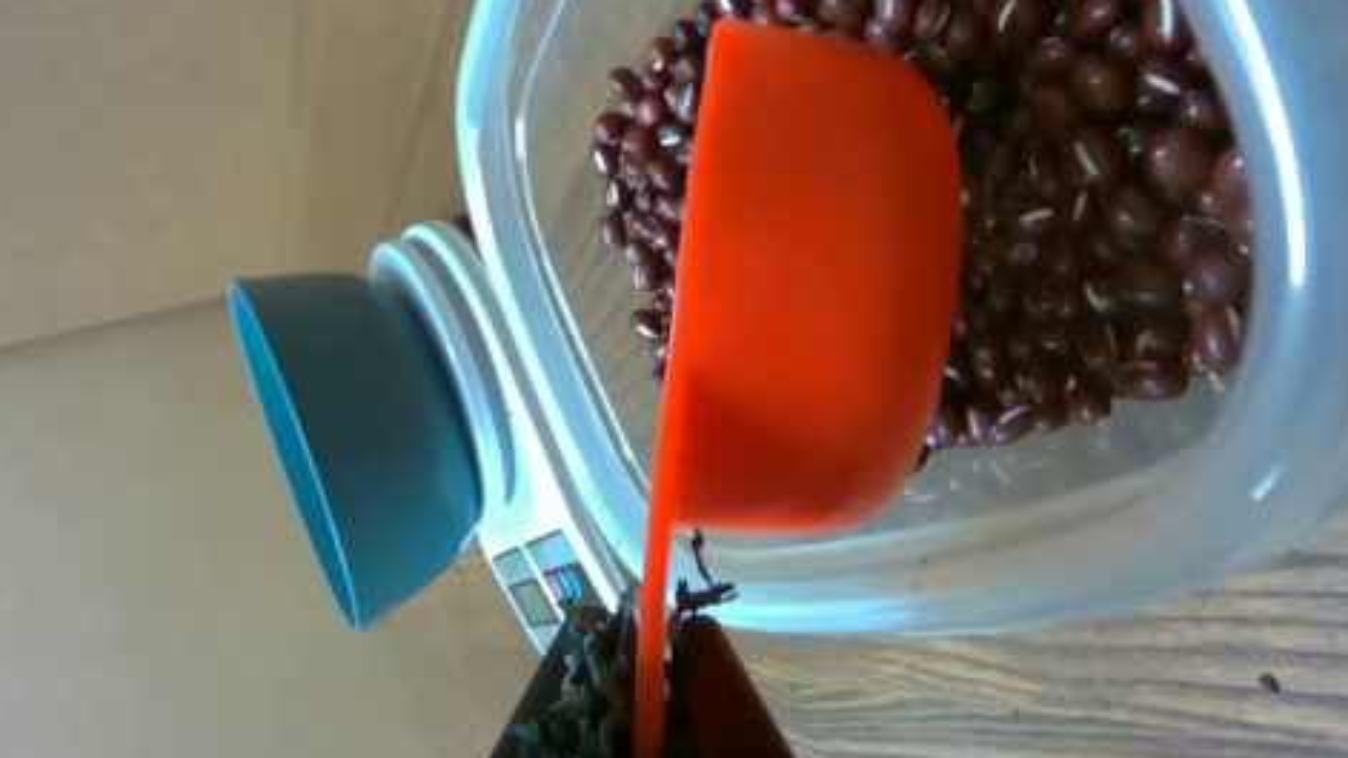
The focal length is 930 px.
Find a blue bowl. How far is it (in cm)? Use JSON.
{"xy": [347, 370], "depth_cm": 36.0}
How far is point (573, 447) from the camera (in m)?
0.188
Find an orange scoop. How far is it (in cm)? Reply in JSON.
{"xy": [819, 278], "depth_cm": 9.6}
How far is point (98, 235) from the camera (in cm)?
81.5
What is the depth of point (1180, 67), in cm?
10.4
